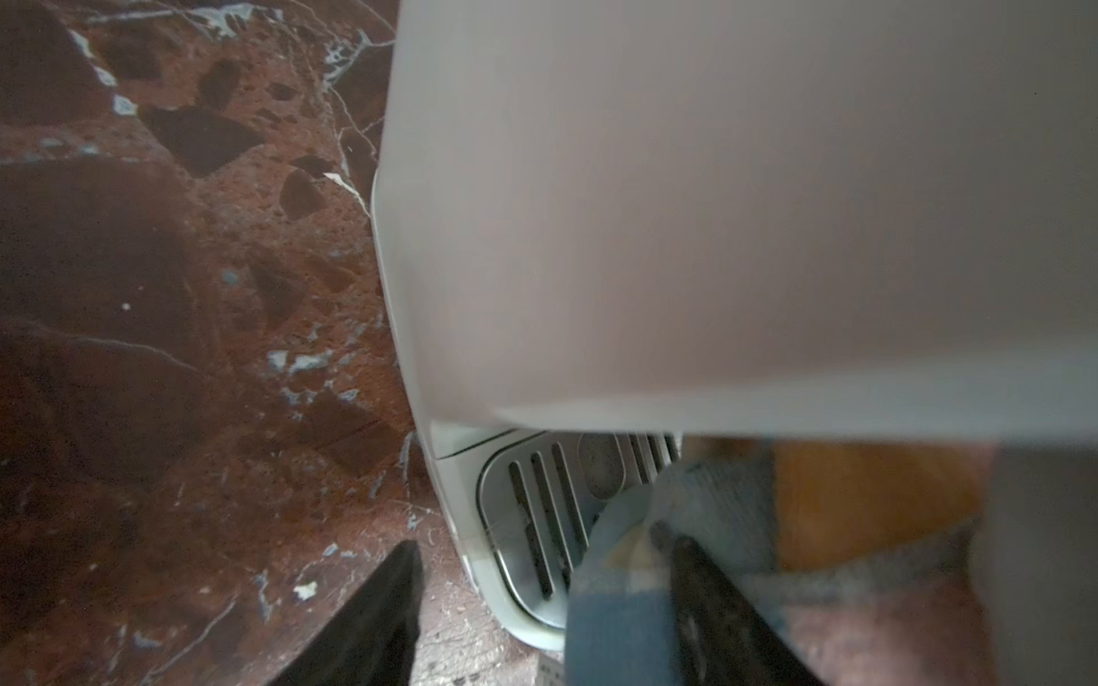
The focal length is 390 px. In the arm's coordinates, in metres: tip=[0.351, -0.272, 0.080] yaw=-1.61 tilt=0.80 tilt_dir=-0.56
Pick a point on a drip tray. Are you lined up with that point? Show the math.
Drip tray: at (543, 532)
Spot straight below the gripper: (480, 514)
Offset right in the image: about 0.024 m
Offset up in the image: about -0.007 m
Image right, in the arm's axes = (cos(yaw), sin(yaw)) = (cos(-1.61), sin(-1.61)) = (-0.039, -0.999)
Image up, in the arm's axes = (-sin(yaw), cos(yaw)) = (0.999, -0.039)
Move = offset right * image right + offset up * image up = 0.024 * (-0.039, -0.999) + (-0.007) * (0.999, -0.039) = (-0.008, -0.024) m
New position = tip + move = (0.351, -0.272) + (-0.008, -0.024) = (0.343, -0.296) m
Length of the move = sqrt((-0.008)^2 + (-0.024)^2) = 0.025 m
Lined up (within 0.02 m)? 0.025 >= 0.02, so no
